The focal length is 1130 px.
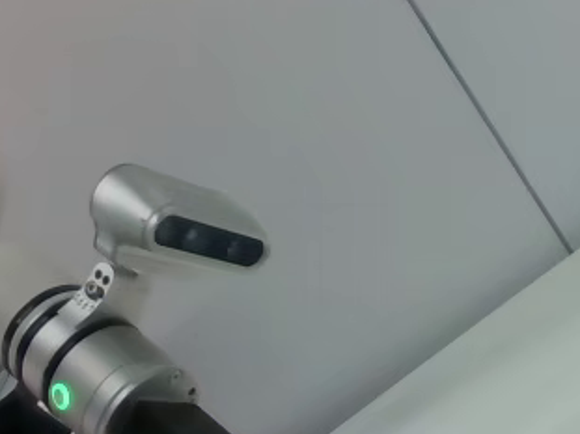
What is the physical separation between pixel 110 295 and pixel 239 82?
30.1cm

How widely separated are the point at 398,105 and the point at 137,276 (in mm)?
334

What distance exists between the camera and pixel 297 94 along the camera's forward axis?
33.80 inches

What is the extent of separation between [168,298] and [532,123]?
316 millimetres

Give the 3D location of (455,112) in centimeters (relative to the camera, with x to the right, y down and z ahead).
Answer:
(13.0, -8.2, 88.1)

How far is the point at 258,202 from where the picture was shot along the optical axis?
0.859 metres

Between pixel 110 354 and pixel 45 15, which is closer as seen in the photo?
pixel 110 354

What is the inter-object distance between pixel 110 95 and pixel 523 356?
0.347 m

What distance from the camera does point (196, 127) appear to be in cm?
84.7

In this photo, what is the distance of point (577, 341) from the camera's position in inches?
27.68

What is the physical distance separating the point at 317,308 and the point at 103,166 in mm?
190

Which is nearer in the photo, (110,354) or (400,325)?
(110,354)

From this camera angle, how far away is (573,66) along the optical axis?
2.929 ft

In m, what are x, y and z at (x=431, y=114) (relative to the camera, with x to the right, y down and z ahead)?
(0.110, -0.080, 0.878)

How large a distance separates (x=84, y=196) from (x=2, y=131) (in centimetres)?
7.0

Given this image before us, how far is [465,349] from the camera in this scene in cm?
83.1

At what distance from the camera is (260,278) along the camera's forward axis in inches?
34.00

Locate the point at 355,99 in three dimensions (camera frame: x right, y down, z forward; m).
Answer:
(0.050, -0.090, 0.867)

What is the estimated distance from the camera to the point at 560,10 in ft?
2.908

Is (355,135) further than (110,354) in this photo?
Yes

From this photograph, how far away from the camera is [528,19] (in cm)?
88.4
